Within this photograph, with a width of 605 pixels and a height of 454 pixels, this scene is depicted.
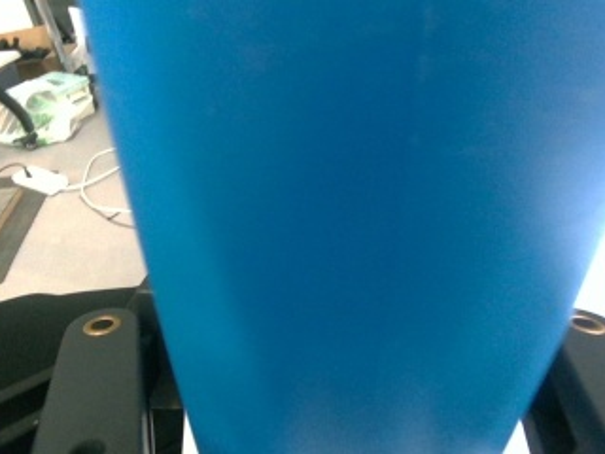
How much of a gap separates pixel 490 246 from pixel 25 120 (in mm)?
2380

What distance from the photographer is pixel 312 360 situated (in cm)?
5.6

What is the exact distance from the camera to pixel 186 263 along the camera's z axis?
0.168 feet

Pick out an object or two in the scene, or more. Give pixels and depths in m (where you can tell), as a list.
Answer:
- blue bottle (373, 216): 0.045 m
- white cable (82, 188)

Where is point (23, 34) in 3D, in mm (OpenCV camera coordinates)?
(-1787, -1231, 2518)

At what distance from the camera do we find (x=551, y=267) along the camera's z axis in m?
0.05

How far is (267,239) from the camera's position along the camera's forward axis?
0.05m

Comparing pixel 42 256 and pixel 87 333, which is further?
pixel 42 256

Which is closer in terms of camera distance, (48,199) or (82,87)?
(48,199)

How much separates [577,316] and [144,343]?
0.274 feet

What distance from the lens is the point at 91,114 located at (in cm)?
228.4

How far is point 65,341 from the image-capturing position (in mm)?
70

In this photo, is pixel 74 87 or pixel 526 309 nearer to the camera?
pixel 526 309

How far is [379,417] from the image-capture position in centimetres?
6.1

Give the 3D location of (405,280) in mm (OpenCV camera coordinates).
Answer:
(12, 6, 50)

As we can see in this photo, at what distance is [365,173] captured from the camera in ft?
0.14

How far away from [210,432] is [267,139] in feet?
0.18

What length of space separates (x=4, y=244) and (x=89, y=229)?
29.3 cm
